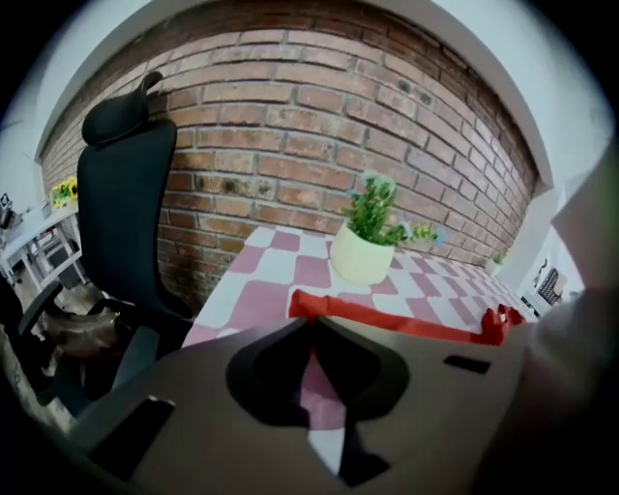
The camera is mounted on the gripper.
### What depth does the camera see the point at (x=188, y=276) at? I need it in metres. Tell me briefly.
In camera coordinates, the point at (x=188, y=276) has a depth of 0.480 metres.

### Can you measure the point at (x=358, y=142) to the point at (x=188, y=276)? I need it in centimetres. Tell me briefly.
The real-world distance between the point at (x=358, y=142) and the point at (x=188, y=276) is approximately 72.7 centimetres.

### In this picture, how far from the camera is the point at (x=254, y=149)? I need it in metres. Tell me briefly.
The distance between the lens and the point at (x=254, y=149) is 0.300 metres.

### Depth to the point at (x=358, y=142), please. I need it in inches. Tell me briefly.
The range from the camera to the point at (x=358, y=142) is 11.6 inches.

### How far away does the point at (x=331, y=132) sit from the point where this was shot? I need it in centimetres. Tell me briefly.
The point at (x=331, y=132) has a depth from the camera of 28.6 centimetres.

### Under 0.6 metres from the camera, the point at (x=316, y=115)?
yes

